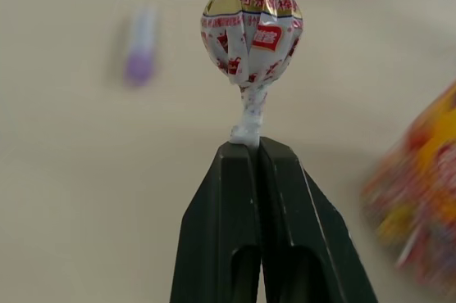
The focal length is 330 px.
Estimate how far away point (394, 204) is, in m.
0.22
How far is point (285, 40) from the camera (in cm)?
9.1
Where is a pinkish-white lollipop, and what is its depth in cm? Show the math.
Pixel: (252, 29)
Edge pixels: (204, 43), (282, 73)
Span in pixels = √((282 - 204)² + (73 - 43)²) = 84 px
Actual span ≈ 2.5 cm
Distance = focal length × actual span / span in pixels = 330 × 2.5 / 84 = 9.8 cm
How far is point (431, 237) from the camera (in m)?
0.19
